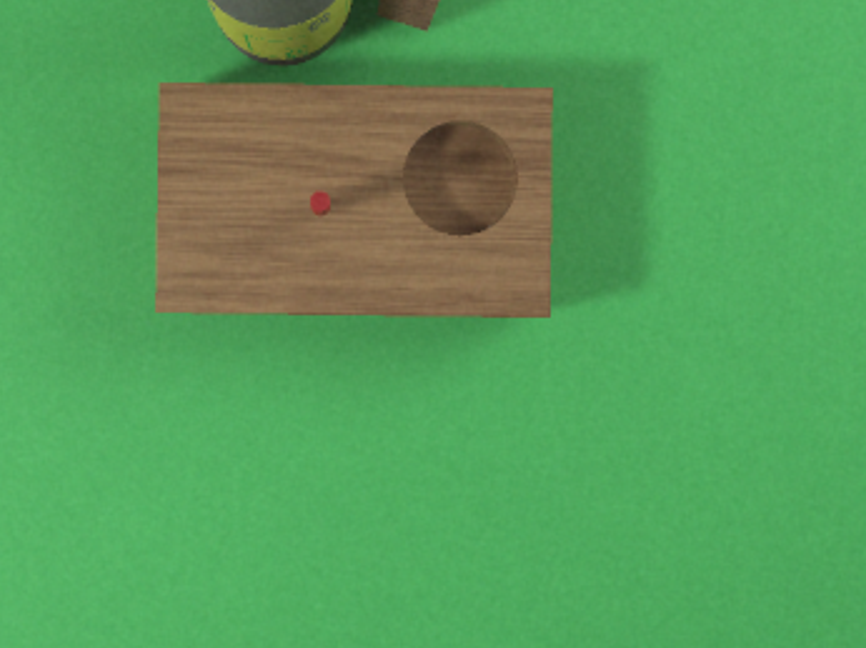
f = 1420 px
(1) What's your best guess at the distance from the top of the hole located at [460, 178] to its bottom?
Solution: Roughly 13 mm.
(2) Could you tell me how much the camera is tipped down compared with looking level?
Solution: Roughly 85 deg.
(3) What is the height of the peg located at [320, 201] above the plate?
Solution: Roughly 38 mm.
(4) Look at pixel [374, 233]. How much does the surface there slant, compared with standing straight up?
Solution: Roughly 90 deg.
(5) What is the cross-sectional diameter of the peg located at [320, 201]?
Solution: Roughly 6 mm.
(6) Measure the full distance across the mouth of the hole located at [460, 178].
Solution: Roughly 34 mm.
